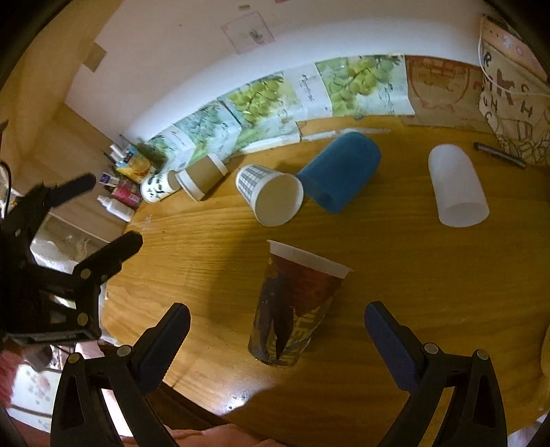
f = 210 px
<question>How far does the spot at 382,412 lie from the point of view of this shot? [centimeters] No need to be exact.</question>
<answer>Around 15 centimeters</answer>
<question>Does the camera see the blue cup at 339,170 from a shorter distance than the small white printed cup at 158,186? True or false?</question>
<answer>True</answer>
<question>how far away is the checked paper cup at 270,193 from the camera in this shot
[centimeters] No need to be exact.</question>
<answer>Around 25 centimeters</answer>
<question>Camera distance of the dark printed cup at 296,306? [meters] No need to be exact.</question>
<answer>Around 0.17 meters</answer>
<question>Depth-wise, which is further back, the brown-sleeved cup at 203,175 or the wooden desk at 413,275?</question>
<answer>The brown-sleeved cup</answer>
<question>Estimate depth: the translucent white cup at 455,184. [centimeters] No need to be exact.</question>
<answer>Around 15 centimeters</answer>
